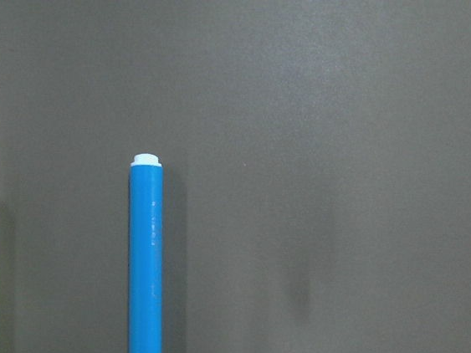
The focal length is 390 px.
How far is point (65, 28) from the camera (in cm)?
20.4
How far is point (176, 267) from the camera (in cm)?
19.7
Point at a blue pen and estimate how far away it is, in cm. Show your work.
Location: (146, 171)
Endpoints: (130, 277), (161, 277)
Apparent span = 161 − 130 = 31 px
Real span ≈ 1.5 cm
Depth = focal length × real span ÷ apparent span = 390 × 1.5 ÷ 31 = 18.9 cm
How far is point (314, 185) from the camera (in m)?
0.200
